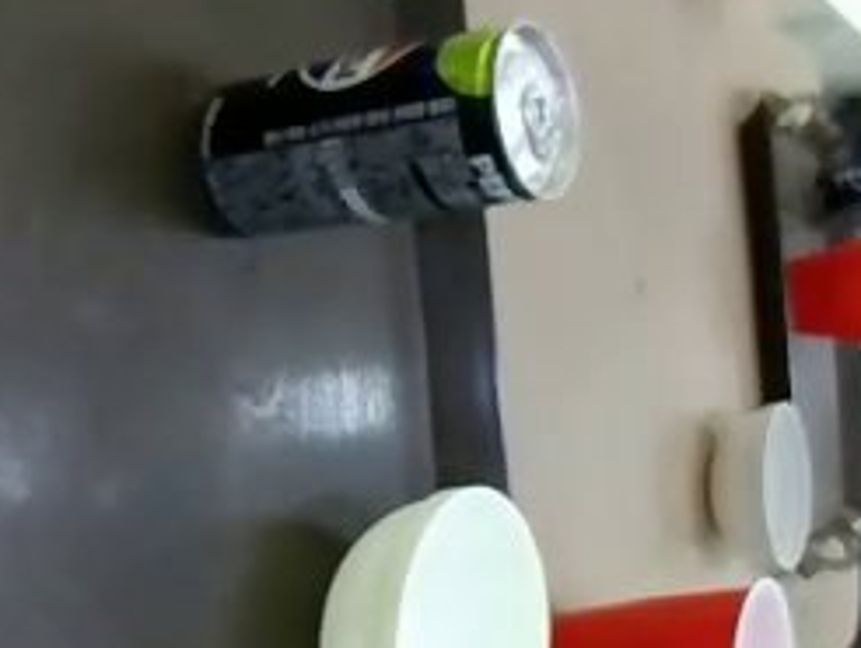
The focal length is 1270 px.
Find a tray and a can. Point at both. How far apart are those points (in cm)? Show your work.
Tray: pixel (180, 408), depth ~ 41.1 cm
Can: pixel (390, 134), depth ~ 36.2 cm
Gap in the image plane ~ 10.4 cm
Depth gap = 41.1 - 36.2 = 4.9 cm
Total distance = sqrt(gap in the image plane**2 + depth gap**2) = sqrt(10.4**2 + 4.9**2) = 11.5 cm
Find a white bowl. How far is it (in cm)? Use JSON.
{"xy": [435, 618], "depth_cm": 42.0}
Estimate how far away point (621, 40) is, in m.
0.737
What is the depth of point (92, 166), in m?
0.378
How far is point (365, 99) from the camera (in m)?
0.366
